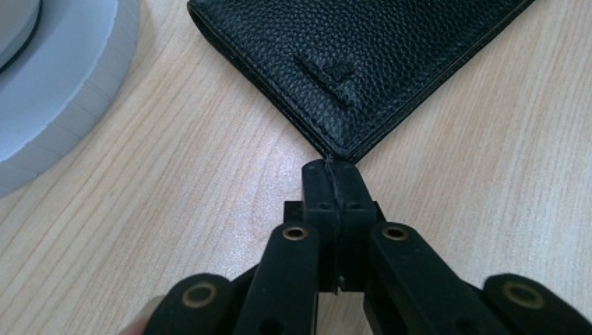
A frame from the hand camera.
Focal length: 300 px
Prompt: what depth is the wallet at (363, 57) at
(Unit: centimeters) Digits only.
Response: 11.4

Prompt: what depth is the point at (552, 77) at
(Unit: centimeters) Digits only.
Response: 12.5

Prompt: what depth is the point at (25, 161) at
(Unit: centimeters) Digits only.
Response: 11.2

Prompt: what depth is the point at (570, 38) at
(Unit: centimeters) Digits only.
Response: 13.1

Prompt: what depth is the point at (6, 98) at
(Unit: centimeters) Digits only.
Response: 11.6

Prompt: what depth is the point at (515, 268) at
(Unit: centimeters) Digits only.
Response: 10.4

